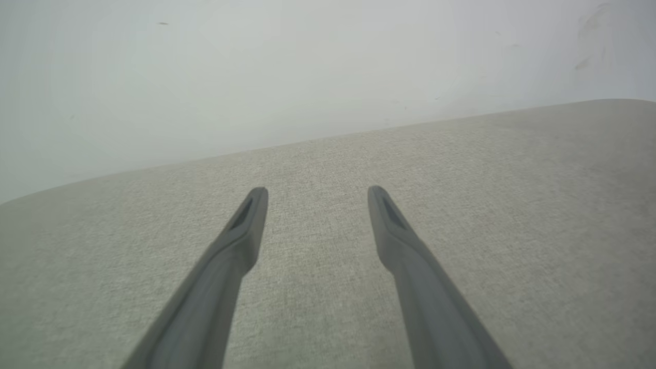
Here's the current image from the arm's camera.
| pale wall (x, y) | (256,75) |
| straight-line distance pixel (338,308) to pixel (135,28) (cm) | 49.1 |
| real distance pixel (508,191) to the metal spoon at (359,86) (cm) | metal spoon not visible |
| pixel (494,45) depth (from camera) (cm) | 48.3 |
